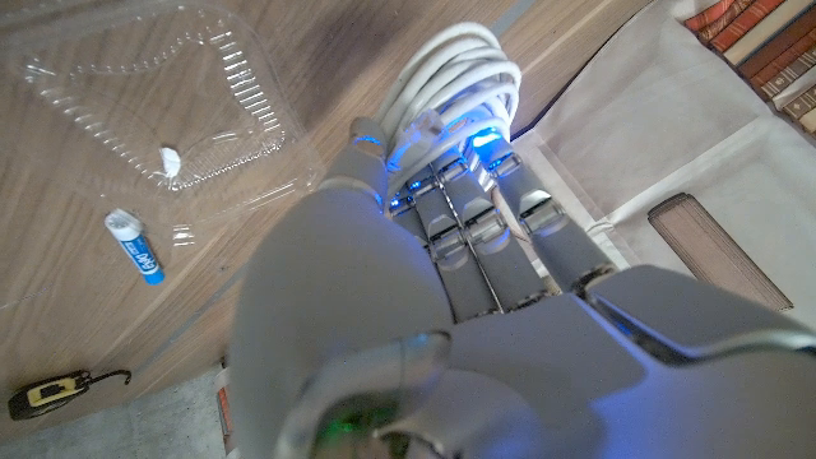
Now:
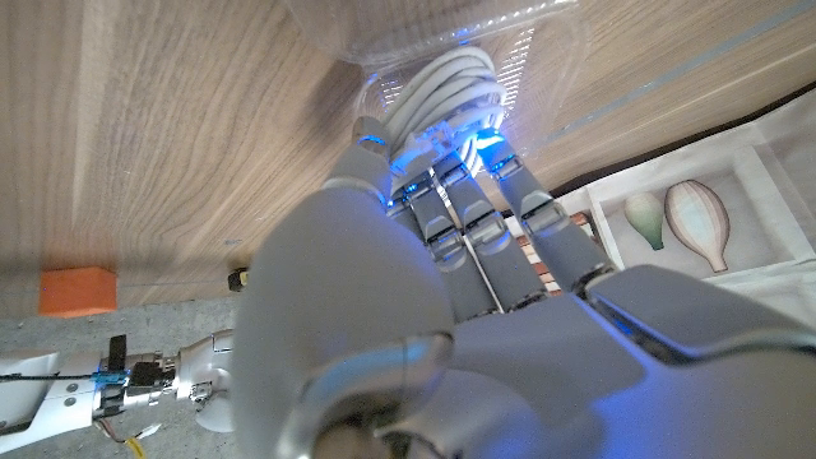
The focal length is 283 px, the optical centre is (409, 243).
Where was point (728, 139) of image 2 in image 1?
[521, 144]
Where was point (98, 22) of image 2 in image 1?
out of view
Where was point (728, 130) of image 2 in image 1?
[519, 137]
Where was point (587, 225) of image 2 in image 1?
hidden
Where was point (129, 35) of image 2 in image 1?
out of view
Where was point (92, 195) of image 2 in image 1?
out of view
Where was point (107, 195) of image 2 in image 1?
out of view
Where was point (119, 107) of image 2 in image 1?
out of view
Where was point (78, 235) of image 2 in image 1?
out of view
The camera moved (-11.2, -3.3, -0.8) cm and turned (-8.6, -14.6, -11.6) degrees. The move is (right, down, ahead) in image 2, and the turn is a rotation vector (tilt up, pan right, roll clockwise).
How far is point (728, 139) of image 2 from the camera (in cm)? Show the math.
Same point in image 1: (521, 144)
Lens distortion: small, but non-square pixels can throw off triangulation
Estimated depth ≈ 39.3 cm
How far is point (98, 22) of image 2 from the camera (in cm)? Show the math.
Same point in image 1: out of view, so can't triangulate
Estimated depth ≈ 13.0 cm
